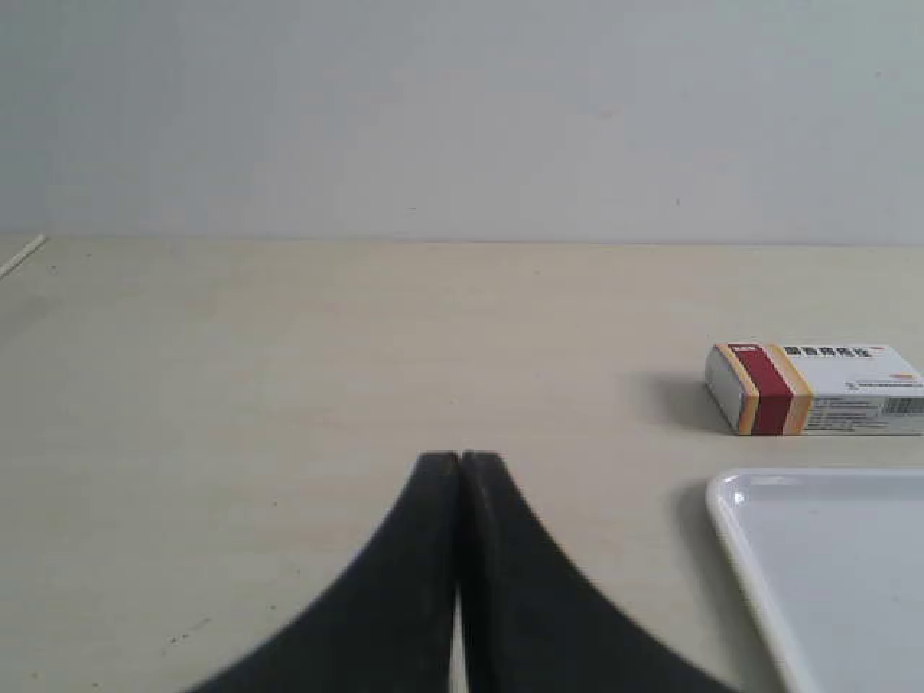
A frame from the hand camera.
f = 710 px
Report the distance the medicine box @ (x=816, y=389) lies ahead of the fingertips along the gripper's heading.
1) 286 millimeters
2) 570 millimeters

1)

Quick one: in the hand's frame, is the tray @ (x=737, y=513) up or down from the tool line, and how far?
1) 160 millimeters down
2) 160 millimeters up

1)

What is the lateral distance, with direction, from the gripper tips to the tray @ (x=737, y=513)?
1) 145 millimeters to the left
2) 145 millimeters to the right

2)

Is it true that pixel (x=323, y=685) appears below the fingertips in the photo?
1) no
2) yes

2)

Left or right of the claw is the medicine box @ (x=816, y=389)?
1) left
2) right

2)

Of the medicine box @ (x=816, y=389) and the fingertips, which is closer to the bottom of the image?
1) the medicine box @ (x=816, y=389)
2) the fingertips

2)

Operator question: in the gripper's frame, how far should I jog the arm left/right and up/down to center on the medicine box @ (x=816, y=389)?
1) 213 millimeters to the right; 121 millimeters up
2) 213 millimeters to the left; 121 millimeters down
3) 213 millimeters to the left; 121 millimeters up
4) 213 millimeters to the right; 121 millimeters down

4)

